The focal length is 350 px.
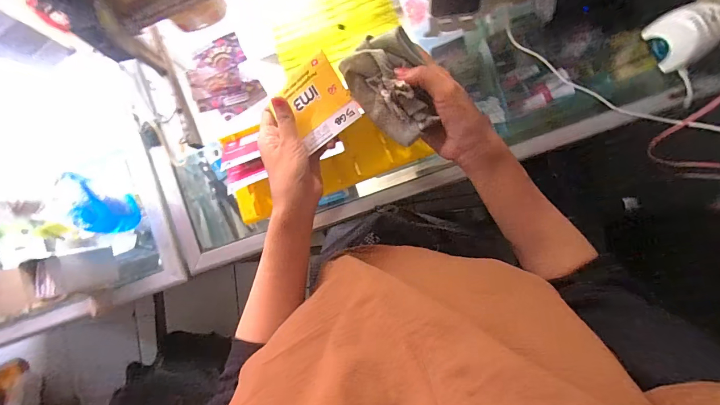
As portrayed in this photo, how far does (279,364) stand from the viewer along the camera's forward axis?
0.272m

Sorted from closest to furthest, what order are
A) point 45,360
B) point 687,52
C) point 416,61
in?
point 416,61 → point 687,52 → point 45,360

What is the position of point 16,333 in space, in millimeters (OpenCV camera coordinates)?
(-534, 203, 551)

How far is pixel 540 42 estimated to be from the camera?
25.17 inches

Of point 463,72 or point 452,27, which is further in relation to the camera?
point 463,72

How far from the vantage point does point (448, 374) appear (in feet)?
0.621

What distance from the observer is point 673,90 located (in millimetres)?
547

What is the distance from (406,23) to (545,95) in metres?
0.380

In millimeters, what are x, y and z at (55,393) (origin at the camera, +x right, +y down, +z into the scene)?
(-1295, 812, 1503)

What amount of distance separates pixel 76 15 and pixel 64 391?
1.800 meters

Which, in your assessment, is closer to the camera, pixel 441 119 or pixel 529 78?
pixel 441 119

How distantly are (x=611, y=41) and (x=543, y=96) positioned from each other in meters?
0.154

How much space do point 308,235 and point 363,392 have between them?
0.728ft

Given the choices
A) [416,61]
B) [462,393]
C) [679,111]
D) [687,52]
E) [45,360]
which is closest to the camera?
[462,393]

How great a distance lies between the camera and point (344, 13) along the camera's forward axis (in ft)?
1.849

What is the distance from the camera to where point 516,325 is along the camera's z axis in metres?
0.232

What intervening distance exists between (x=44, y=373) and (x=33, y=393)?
0.073 meters

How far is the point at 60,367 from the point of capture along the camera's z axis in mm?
1528

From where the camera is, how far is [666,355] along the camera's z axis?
73.7cm

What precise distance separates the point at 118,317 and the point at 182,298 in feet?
0.927

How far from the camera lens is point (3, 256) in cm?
73.4

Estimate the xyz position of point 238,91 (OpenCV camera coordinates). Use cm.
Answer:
(-19.8, -18.0, 57.1)
